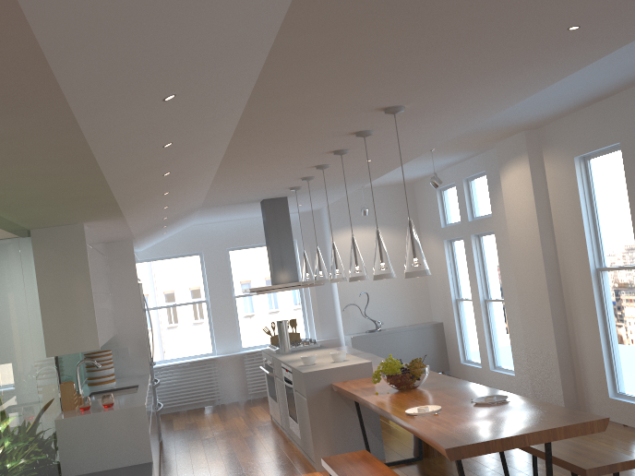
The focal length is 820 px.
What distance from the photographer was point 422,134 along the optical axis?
19.4ft

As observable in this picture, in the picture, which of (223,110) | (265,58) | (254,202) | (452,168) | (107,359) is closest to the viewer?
(265,58)

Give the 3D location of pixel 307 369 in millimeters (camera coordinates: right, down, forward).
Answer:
(-82, 1124, 6980)

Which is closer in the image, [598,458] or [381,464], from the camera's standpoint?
[598,458]

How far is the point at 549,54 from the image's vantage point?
3934mm

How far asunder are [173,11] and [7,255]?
3.51 metres

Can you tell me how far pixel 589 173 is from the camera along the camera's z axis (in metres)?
7.14

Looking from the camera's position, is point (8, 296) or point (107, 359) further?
point (107, 359)

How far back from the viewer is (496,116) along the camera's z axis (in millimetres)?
6707

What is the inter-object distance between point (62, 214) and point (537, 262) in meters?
4.48

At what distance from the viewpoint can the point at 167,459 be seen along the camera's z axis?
815 cm

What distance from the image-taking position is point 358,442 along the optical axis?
684cm

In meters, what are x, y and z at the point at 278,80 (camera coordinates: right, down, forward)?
(-0.18, -0.71, 3.72)

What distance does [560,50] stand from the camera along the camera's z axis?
3.87m

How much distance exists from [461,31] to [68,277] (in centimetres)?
404

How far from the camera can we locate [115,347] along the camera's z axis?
28.7 feet

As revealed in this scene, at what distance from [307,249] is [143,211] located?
17.4ft

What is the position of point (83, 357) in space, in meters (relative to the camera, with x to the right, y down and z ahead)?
(-2.47, 1.26, 8.67)

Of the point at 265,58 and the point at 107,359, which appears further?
the point at 107,359

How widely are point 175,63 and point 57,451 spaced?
14.4 ft

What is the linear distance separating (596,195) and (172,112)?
4.76m

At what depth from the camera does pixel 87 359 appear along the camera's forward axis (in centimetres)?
746

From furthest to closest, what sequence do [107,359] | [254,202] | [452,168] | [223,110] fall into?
[452,168] → [254,202] → [107,359] → [223,110]
